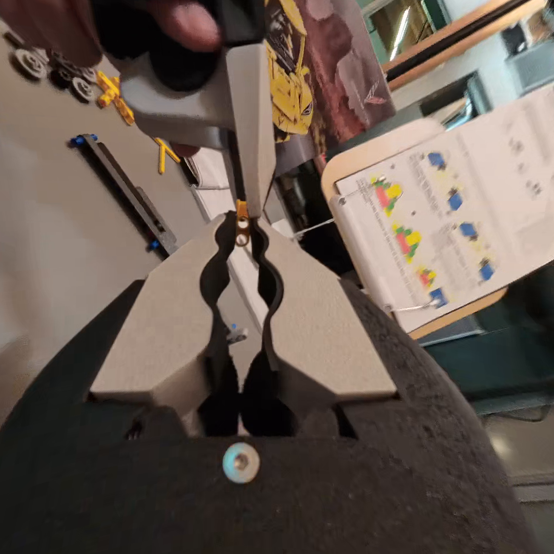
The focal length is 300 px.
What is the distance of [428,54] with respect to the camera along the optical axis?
1.351 meters

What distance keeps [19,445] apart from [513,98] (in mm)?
4405

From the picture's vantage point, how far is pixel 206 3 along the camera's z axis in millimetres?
99

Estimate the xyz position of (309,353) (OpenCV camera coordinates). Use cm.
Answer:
(0.7, 1.7, 7.5)

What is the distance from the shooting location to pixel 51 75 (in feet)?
0.610

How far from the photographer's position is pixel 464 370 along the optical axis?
4.239m

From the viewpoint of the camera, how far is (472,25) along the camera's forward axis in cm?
129.6

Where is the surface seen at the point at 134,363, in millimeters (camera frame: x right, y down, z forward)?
(-33, 19, 69)

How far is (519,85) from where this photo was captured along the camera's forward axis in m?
3.174

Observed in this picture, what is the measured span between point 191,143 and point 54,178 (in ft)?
0.306

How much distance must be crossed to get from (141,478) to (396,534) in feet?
0.124

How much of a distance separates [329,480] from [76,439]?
0.149 feet

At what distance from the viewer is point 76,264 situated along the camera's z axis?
16.3cm

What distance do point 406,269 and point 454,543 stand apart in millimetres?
534

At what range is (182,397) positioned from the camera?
6.8 centimetres

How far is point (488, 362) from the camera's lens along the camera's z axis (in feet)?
13.661

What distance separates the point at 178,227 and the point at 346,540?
0.873ft

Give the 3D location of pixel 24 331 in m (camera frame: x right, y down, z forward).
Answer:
(-0.115, 0.024, 0.128)
